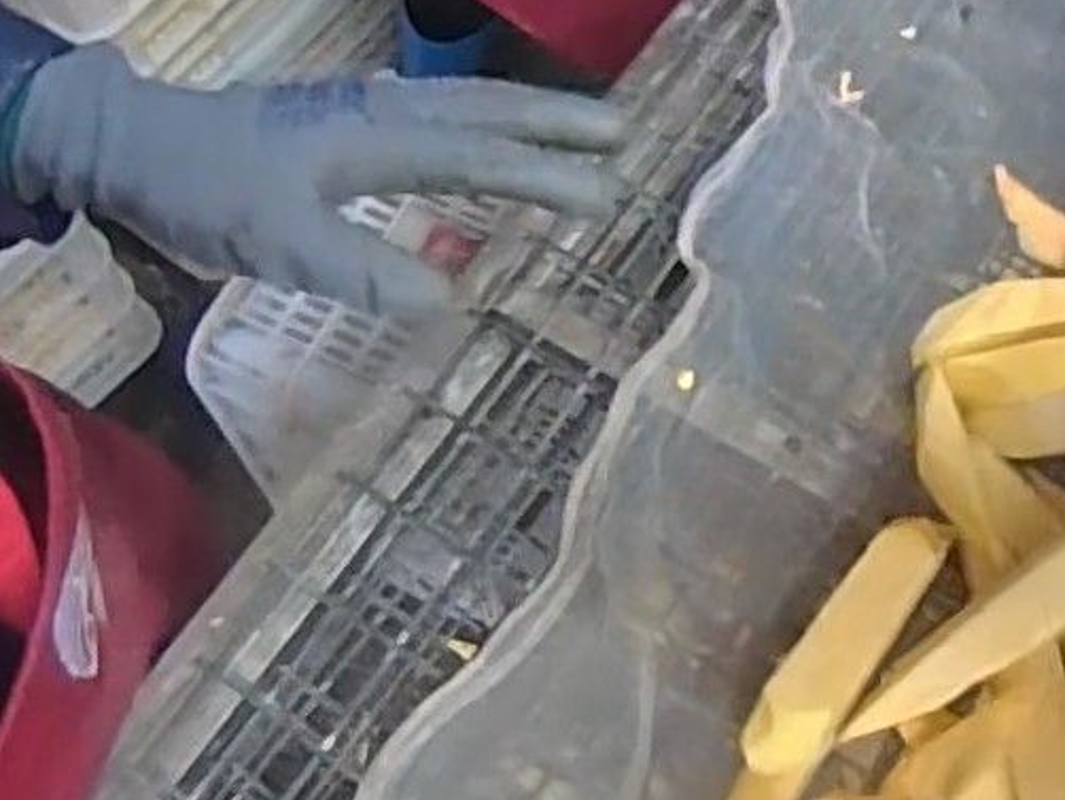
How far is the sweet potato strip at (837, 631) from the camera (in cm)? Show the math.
Endpoints: (920, 518), (761, 774)
True span ≈ 13.0 cm
Span in pixels = √((920 - 761)² + (774 - 518)²) = 301 px
Focal length ≈ 1270 px
Depth = focal length · true span / span in pixels = 1270 · 13.0 / 301 = 54.9 cm
